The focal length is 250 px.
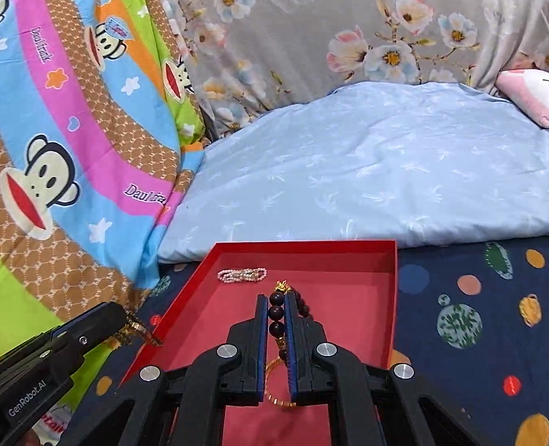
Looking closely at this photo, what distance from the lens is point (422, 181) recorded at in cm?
33.2

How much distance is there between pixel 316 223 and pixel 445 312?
198 millimetres

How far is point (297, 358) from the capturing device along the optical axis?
0.075m

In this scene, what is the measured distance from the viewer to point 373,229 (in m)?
0.285

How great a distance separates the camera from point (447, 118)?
0.535m

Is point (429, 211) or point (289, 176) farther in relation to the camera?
point (289, 176)

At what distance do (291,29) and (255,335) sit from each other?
3.325 feet

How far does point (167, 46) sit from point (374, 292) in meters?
1.016

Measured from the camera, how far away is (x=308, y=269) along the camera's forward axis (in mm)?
307

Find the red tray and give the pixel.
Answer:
(390, 305)

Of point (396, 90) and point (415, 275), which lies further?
point (396, 90)

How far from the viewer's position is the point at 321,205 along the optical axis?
0.362 m

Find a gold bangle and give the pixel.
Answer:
[279, 393]

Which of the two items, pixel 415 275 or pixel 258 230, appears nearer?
pixel 415 275

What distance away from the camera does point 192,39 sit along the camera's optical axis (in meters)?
0.801

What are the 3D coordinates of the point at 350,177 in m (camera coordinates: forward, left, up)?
(0.401, -0.127, 0.078)

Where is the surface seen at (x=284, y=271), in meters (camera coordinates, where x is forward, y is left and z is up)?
(0.322, -0.013, -0.063)

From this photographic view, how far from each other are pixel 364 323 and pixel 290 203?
0.732 feet

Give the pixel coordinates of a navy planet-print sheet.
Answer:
[496,333]

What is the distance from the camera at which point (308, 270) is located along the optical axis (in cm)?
30.8

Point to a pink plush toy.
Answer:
(544, 95)

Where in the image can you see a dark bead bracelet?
[276,315]

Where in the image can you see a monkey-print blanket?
(54, 152)
